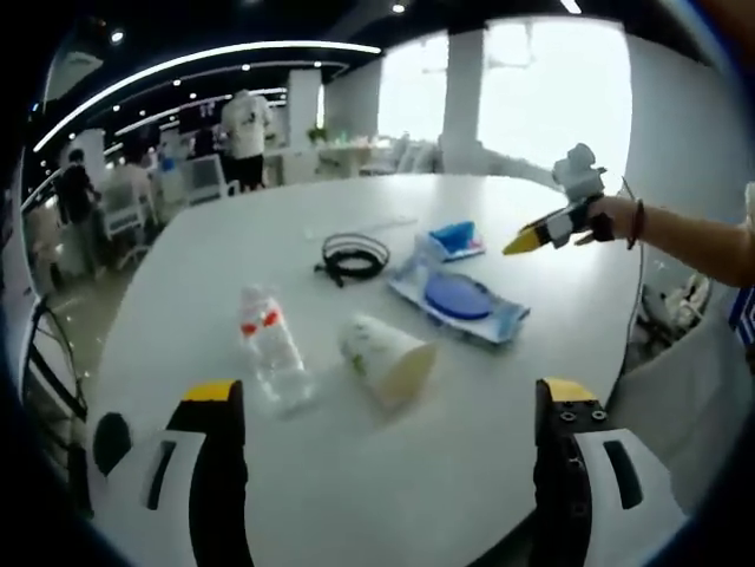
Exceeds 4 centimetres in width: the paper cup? Yes.
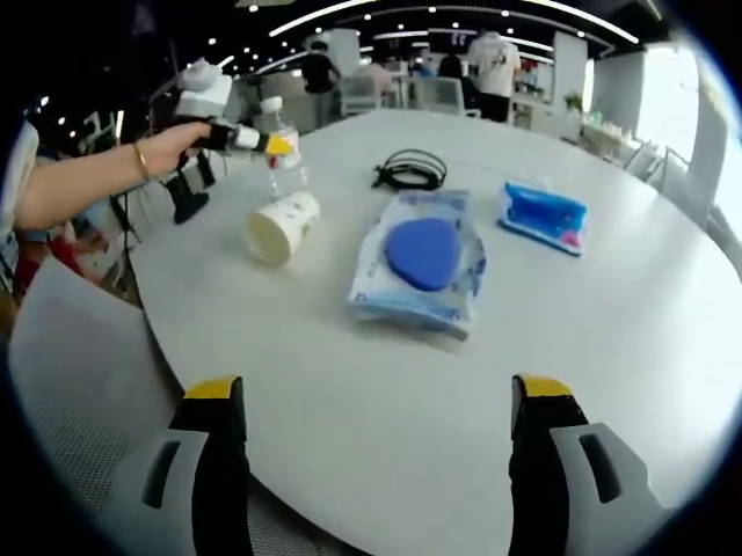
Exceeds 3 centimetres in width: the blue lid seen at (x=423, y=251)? Yes.
